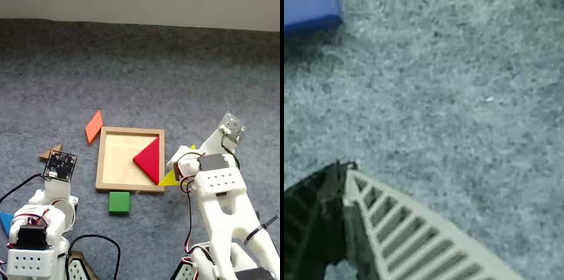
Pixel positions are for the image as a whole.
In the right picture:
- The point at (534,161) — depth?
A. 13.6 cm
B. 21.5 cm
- A.
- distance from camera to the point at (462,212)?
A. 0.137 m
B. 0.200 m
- A.
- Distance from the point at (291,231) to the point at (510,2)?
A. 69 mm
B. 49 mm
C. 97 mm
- A.
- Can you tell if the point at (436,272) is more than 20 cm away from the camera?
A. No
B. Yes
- A.
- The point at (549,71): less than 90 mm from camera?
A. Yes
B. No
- B.
